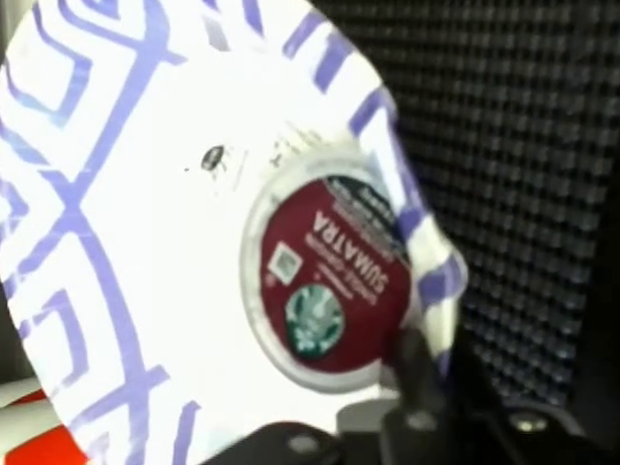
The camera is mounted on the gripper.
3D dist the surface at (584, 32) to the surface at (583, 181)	28 millimetres
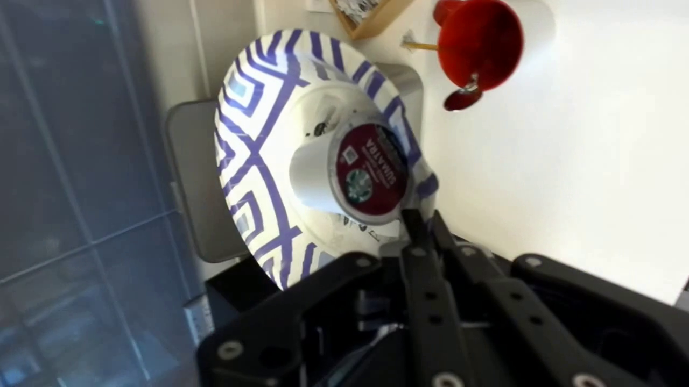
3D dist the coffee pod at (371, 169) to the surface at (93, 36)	454 millimetres
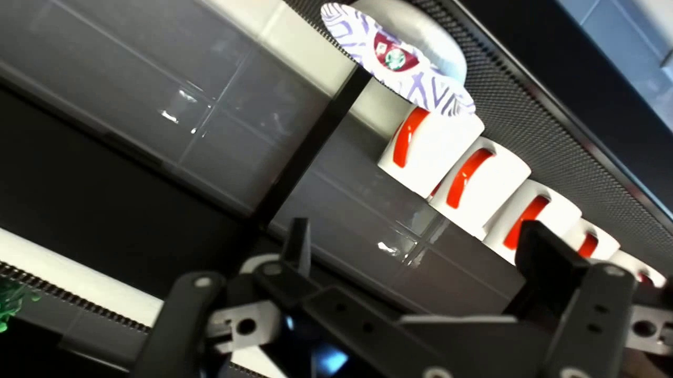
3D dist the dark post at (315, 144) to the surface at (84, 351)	470 millimetres
